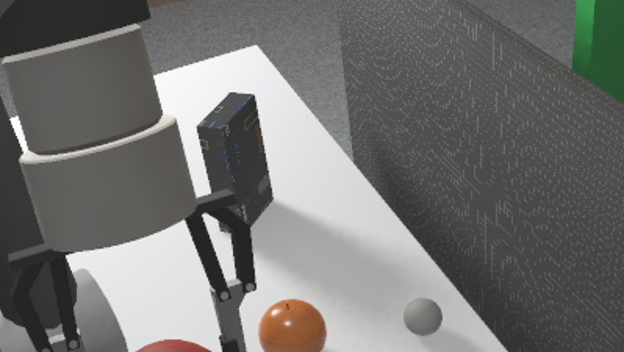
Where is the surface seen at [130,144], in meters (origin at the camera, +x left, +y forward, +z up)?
(0.086, 0.407, 0.015)

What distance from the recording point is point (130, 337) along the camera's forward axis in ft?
3.459

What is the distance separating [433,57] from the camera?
1376mm

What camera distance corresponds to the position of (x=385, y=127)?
167.9 cm

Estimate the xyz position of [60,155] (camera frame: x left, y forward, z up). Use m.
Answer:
(0.120, 0.407, 0.010)

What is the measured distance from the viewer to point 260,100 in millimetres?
1521

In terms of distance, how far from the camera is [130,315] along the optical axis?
108.9 cm

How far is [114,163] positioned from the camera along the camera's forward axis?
0.405m

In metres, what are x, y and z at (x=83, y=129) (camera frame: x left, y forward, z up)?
(0.107, 0.404, 0.022)

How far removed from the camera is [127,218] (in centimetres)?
41.1

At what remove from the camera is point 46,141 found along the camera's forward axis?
1.341 feet

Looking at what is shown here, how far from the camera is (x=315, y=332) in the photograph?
0.951 m
